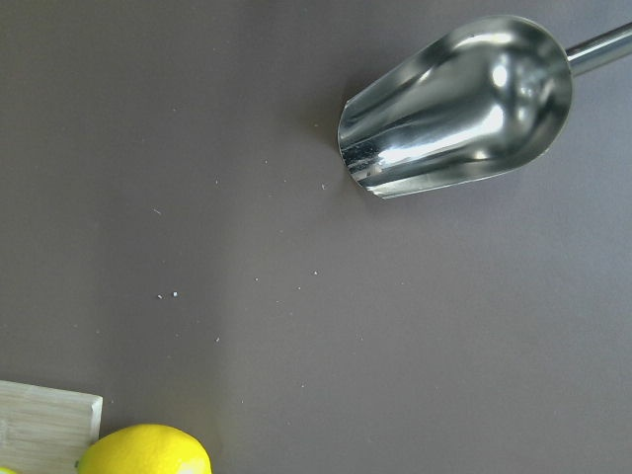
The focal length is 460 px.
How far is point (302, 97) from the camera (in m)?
0.322
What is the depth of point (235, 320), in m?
0.339
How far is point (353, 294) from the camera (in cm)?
34.1
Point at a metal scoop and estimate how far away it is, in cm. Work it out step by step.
Location: (454, 105)
Edges: (458, 29), (520, 166)
Apparent size = √((520 − 458)² + (166 − 29)²) = 150 px
Actual size ≈ 10.0 cm
Depth = focal length × actual size / apparent size = 460 × 10.0 / 150 = 30.7 cm
